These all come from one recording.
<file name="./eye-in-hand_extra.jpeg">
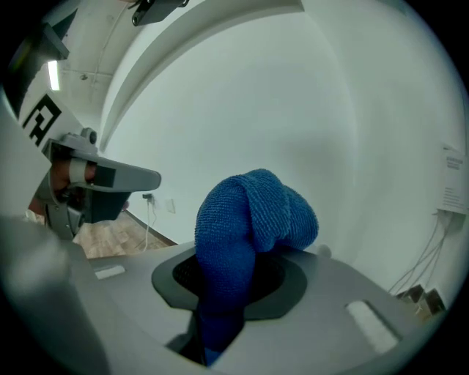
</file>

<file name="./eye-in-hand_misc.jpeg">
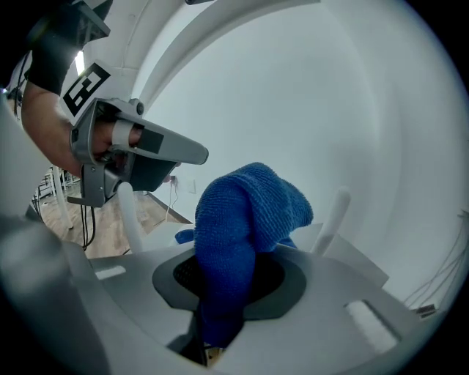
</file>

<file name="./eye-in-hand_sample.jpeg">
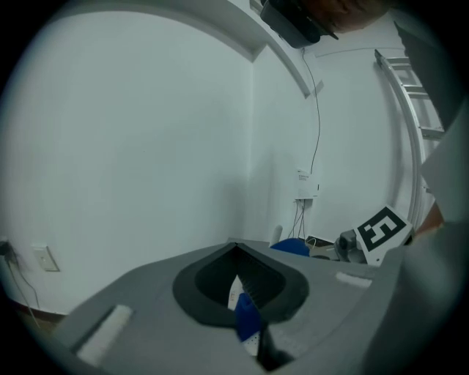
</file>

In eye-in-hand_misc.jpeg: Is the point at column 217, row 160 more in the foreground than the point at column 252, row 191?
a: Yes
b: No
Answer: b
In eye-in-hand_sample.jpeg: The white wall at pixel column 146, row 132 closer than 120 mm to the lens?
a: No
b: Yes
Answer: a
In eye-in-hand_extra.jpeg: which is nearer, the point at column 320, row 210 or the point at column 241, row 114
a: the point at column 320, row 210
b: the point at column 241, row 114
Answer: a
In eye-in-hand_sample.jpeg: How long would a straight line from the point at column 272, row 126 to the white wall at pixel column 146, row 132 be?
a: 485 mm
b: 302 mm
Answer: a
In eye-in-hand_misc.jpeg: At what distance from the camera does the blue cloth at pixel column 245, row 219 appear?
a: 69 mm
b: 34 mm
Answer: a
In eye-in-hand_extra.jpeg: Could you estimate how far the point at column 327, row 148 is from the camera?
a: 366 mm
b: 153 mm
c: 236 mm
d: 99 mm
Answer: c
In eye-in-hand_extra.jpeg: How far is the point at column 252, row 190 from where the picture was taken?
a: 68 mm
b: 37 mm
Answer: a
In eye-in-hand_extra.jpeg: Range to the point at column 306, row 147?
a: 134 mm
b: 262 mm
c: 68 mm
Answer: b
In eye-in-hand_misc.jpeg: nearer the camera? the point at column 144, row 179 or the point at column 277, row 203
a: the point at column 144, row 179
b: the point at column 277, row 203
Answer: b
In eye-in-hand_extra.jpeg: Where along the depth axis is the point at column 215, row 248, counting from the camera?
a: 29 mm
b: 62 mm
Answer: b
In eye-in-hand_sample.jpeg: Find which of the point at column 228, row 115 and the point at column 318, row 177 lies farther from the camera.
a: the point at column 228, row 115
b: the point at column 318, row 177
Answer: b
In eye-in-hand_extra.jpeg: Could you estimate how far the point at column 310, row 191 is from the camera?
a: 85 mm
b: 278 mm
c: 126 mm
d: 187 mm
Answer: b
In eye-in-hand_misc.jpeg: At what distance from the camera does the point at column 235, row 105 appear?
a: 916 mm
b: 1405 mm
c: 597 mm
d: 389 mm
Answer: d
